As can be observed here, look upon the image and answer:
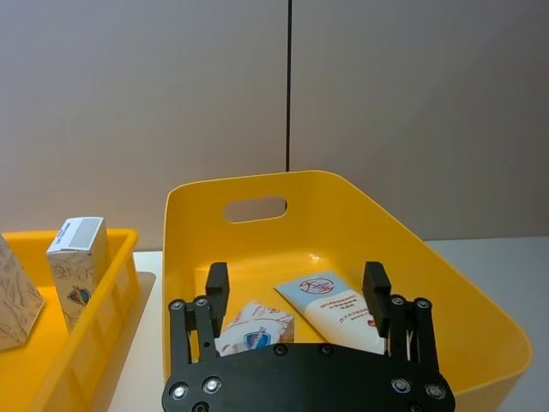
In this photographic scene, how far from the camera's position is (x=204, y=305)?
0.150 metres

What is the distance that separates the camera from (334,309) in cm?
32.9

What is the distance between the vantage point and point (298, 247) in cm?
45.6

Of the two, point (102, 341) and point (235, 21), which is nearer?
point (102, 341)

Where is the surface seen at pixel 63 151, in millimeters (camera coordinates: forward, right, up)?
(401, -254, 65)

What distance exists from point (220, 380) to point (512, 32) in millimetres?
457

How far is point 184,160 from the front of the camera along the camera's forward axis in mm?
415

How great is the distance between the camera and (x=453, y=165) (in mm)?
440

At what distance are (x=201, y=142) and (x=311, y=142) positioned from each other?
13.5 cm

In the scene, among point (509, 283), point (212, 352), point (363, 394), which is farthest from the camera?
point (509, 283)

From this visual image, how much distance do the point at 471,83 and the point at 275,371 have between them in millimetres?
415

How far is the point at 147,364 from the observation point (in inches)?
12.15

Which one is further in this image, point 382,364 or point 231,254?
point 231,254

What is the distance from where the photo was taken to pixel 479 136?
42.4cm

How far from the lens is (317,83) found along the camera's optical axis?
38.4 cm

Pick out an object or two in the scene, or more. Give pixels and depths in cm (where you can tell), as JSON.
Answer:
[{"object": "small white carton", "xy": [254, 326]}, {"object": "pale squeeze tube", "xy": [331, 299], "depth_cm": 34.7}]

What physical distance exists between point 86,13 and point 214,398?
15.21 inches

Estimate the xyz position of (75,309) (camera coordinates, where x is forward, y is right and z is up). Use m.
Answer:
(0.314, -0.189, -0.097)
